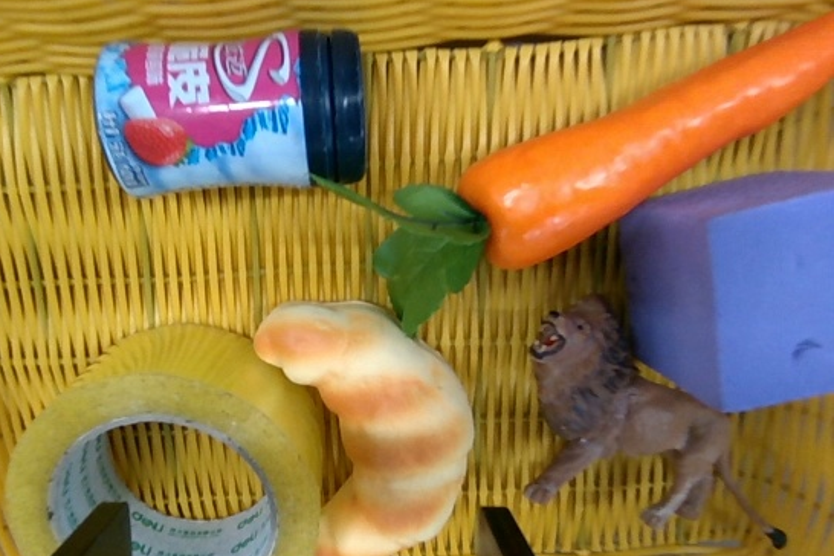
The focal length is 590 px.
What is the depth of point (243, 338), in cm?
23.6
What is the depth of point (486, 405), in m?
0.250
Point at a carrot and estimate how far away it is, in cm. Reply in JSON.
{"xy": [547, 191], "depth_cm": 18.8}
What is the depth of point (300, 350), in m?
0.212
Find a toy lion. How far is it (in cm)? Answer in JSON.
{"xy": [598, 402], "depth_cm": 21.4}
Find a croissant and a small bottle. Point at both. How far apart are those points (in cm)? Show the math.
Croissant: pixel (400, 405), depth ≈ 20.8 cm
Small bottle: pixel (258, 110), depth ≈ 16.9 cm
Gap in the image plane ≈ 10.1 cm
Depth gap = 20.8 - 16.9 = 3.9 cm
Distance = sqrt(gap in the image plane^2 + depth gap^2) = sqrt(10.1^2 + 3.9^2) = 10.8 cm
